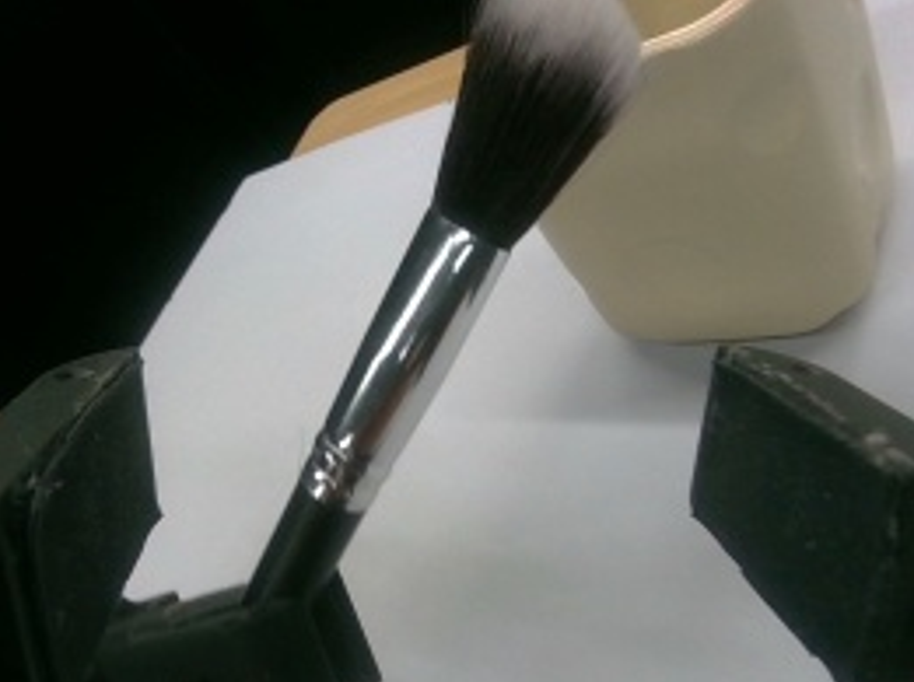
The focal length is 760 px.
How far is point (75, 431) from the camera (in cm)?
8.2
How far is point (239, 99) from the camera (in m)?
1.377
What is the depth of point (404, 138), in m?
0.467
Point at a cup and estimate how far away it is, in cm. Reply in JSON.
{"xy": [712, 222], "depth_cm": 19.5}
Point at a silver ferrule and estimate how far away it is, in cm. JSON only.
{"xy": [449, 267], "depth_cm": 10.4}
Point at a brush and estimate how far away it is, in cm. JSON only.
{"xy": [548, 82], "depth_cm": 9.1}
